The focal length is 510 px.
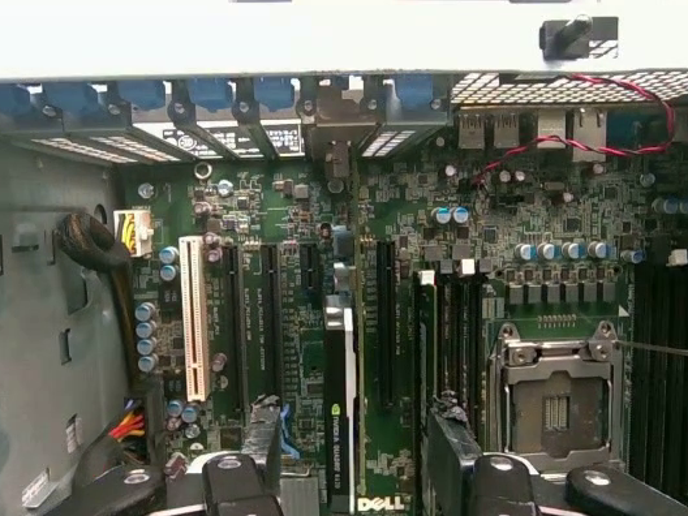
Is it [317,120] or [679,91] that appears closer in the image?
[317,120]

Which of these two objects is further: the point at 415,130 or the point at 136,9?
the point at 415,130

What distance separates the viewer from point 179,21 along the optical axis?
0.118m

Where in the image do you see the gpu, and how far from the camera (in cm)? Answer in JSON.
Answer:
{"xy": [340, 399], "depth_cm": 21.3}

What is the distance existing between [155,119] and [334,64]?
7.1 cm

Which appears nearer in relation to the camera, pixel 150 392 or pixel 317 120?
pixel 317 120

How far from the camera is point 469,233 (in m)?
0.280

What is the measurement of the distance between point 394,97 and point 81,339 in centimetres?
17.3

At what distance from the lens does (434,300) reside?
250 millimetres

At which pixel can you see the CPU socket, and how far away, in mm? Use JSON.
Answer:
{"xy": [559, 399], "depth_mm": 289}

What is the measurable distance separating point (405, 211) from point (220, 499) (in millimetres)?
208

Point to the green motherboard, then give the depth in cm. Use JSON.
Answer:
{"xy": [292, 202], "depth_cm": 27.3}

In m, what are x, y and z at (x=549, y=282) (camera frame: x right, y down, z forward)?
(0.113, 0.013, 0.284)

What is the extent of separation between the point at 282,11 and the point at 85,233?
0.137 meters

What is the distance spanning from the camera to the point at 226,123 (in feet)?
0.548

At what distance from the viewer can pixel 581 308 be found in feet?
0.941

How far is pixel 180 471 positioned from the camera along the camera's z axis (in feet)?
0.912

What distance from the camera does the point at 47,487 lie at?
0.194 metres

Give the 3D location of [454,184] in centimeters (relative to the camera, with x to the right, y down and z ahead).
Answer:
(5.9, -4.0, 27.7)

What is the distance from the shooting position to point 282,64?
121mm
